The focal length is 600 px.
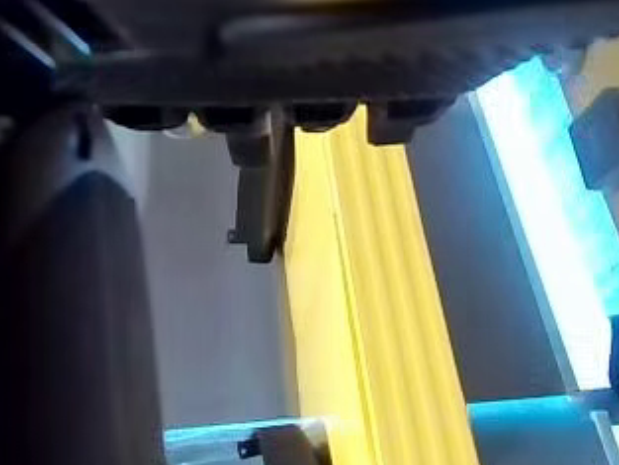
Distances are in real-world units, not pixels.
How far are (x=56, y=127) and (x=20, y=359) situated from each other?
0.024 metres

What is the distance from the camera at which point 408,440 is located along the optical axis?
266mm

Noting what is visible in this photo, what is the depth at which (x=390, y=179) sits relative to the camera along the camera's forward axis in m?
0.316

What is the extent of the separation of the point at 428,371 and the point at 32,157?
0.248 metres

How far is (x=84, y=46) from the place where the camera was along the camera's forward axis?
0.207 feet

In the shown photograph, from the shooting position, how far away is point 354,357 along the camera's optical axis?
0.285 m

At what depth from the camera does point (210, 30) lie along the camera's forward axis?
6.0cm

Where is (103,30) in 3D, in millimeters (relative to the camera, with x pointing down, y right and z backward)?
(-21, -21, -61)

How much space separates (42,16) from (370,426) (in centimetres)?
24.6

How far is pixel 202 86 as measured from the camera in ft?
0.239

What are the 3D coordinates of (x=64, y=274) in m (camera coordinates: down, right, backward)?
(0.004, -0.026, -0.060)

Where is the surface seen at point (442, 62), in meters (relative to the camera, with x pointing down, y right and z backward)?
(-0.018, 0.014, -0.067)

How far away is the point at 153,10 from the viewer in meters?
0.056

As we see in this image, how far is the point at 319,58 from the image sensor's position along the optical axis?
2.61 inches

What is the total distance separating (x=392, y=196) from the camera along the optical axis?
1.025 ft
